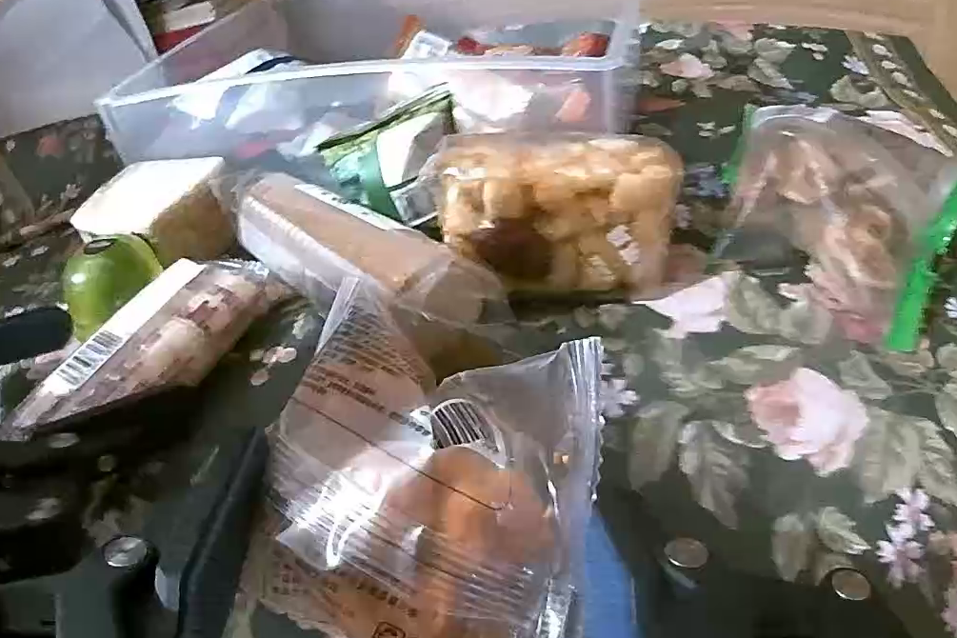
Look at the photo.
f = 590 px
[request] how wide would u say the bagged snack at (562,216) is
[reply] 5.0 centimetres
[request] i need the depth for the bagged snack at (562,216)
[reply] 16.7 centimetres
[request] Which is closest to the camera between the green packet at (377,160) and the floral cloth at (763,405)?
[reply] the floral cloth
